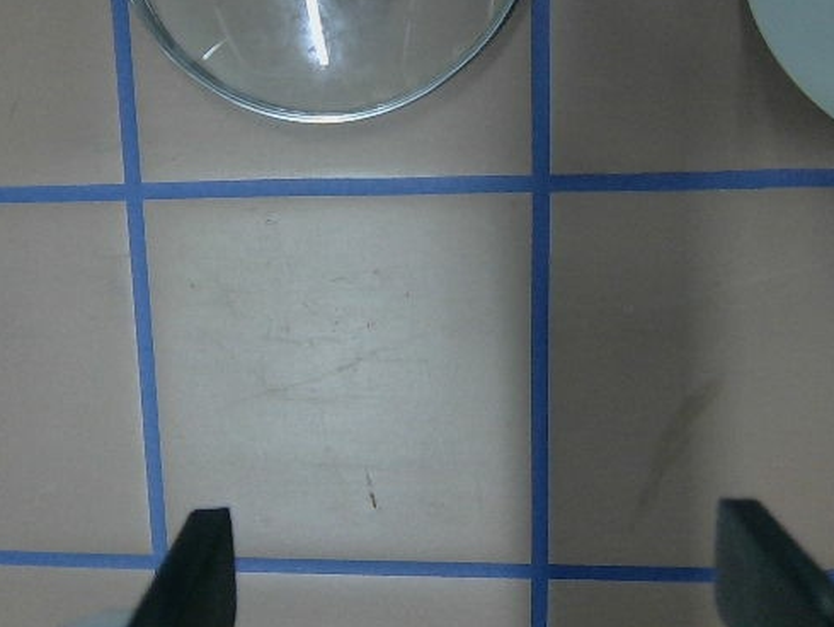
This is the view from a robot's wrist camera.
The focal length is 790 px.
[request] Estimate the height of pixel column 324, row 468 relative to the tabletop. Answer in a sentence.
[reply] Its height is 0.000 m.
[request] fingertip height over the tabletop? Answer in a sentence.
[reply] The drop is 0.300 m.
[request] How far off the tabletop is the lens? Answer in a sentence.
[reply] The camera is at 0.450 m.
